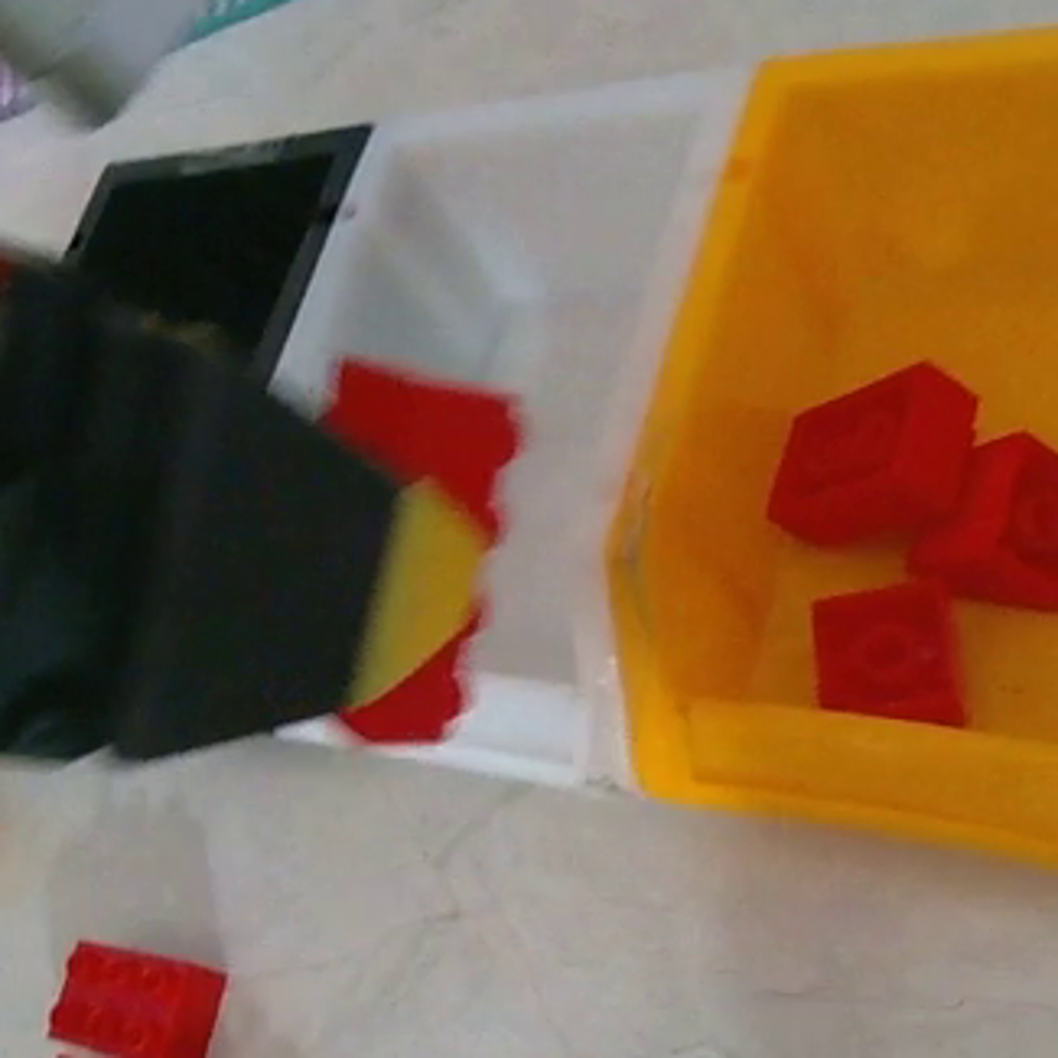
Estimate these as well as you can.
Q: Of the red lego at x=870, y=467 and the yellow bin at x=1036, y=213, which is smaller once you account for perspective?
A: The red lego
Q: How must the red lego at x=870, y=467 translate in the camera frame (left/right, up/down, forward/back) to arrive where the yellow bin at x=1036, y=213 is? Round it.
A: 4 cm right, 7 cm up and 1 cm forward
